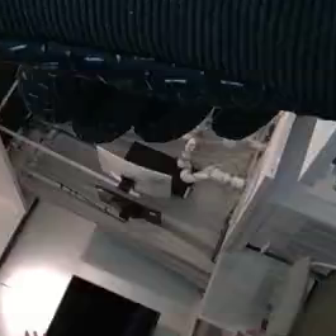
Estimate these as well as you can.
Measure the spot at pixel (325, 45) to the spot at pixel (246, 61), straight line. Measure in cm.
Approx. 1.1 centimetres

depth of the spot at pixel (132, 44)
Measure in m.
Approx. 0.079 metres

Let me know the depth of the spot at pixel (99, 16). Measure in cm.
Approx. 7.8 centimetres

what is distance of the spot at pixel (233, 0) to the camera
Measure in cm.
Approx. 7.4 centimetres

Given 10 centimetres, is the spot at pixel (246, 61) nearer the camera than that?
Yep

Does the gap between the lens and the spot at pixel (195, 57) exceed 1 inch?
Yep

